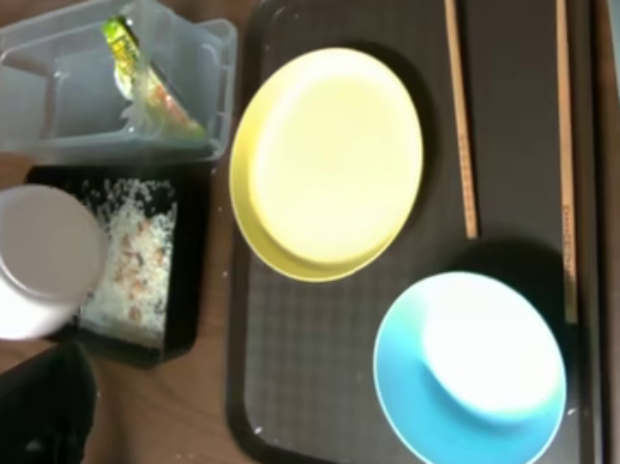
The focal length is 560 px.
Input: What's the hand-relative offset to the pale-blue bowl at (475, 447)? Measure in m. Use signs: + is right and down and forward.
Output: (0.077, 0.221, 0.172)
